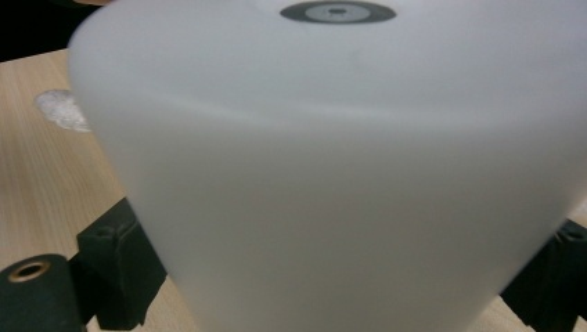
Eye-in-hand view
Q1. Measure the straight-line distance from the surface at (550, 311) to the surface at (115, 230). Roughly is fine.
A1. Approximately 9cm.

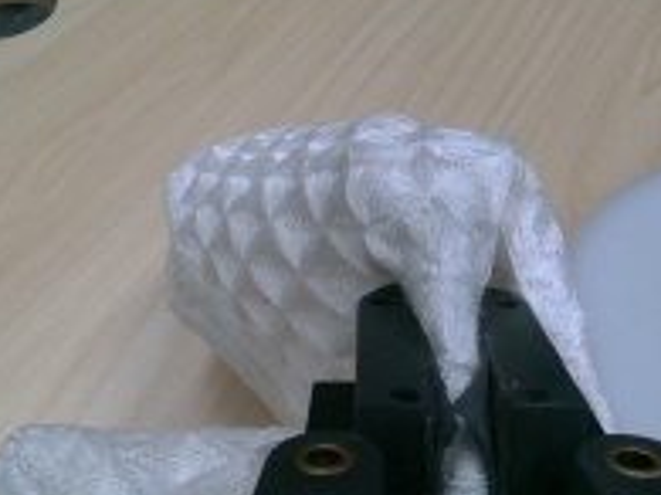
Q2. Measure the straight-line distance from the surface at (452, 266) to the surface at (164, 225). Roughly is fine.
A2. Approximately 18cm.

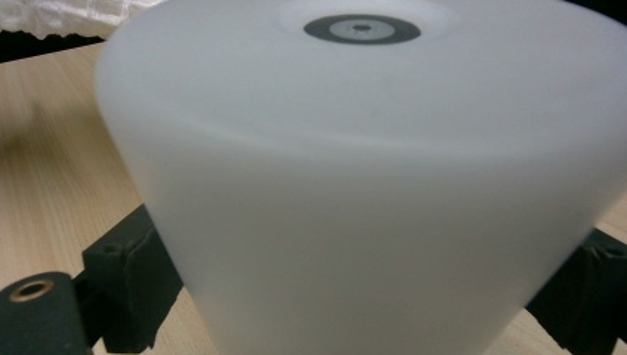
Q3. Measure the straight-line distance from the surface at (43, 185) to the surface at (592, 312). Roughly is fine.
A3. Approximately 27cm.

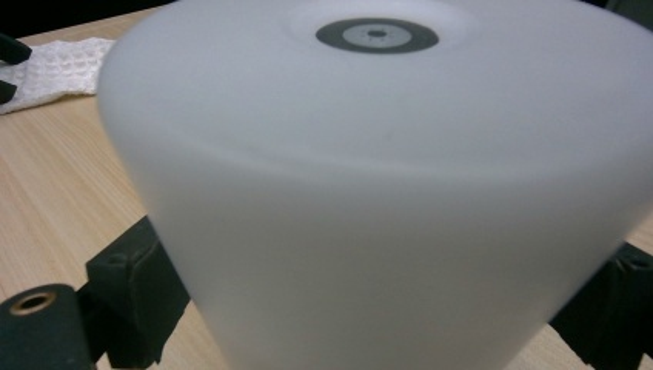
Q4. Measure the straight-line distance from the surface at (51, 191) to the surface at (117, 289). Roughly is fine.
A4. Approximately 20cm.

